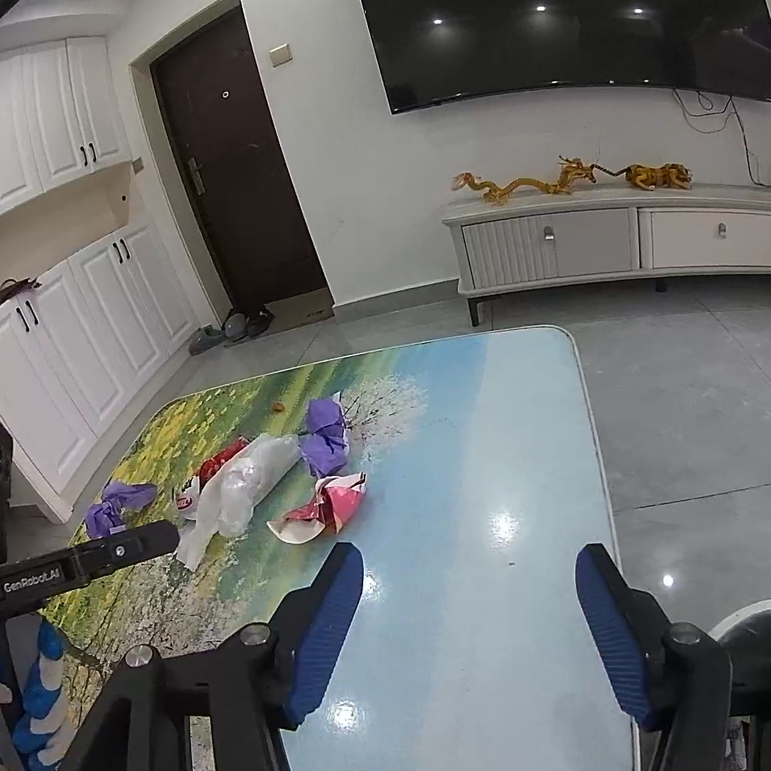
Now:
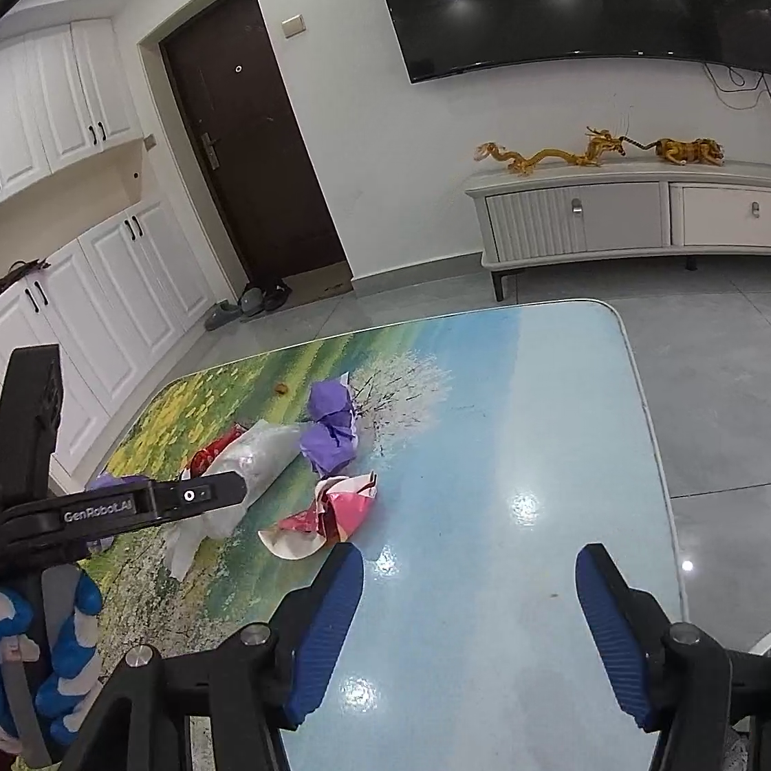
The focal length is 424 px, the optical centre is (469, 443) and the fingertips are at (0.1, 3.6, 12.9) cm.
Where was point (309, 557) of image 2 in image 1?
[311, 541]
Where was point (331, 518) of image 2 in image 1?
[329, 508]
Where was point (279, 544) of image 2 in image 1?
[285, 531]
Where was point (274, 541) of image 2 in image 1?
[281, 529]
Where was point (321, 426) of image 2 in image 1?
[318, 437]
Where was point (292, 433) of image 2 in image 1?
[289, 444]
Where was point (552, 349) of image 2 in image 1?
[515, 373]
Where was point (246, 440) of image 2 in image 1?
[248, 452]
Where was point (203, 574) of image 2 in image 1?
[214, 565]
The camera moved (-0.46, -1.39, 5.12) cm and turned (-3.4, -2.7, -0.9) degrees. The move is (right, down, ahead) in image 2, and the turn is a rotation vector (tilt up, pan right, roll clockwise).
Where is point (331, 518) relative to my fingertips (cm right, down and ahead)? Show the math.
Same point in image 1: (329, 508)
Lens distortion: small
Without the rotation = (329, 508) rotated by (3.4, 2.7, 0.9) degrees = (351, 480)
Shift in y = 480 − 518 = -38 px
Pixels from centre = 480 − 443 = 37 px
Depth = (focal length × move down − pixels from centre × move ahead) / shift = (424 × (-1.39) − 37 × 5.12) / (-38) = (-589.36 − 189.44) / (-38) = -778.8 / (-38) = 20.5 cm
Right of the camera ≈ -7.0 cm
Down from the camera ≈ 3.8 cm
Offset = (right, down, depth) − fingertips = (-7.0, 3.8, 20.5) − (0.1, 3.6, 12.9) = (-7.1, 0.2, 7.6) cm
Would the fingertips close on that exact spot? no
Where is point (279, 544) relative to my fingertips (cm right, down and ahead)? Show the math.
Same point in image 1: (285, 531)
Lens distortion: noticeable, but triangulation still works here
Without the rotation = (285, 531) rotated by (3.4, 2.7, 0.9) degrees = (309, 501)
Shift in y = 501 − 544 = -43 px
Pixels from centre = 501 − 443 = 58 px
Depth = (focal length × move down − pixels from centre × move ahead) / shift = (424 × (-1.39) − 58 × 5.12) / (-43) = (-589.36 − 296.96) / (-43) = -886.32 / (-43) = 20.6 cm
Right of the camera ≈ -10.2 cm
Down from the camera ≈ 5.4 cm
Offset = (right, down, depth) − fingertips = (-10.2, 5.4, 20.6) − (0.1, 3.6, 12.9) = (-10.3, 1.8, 7.7) cm
Would the fingertips close on that exact spot? no
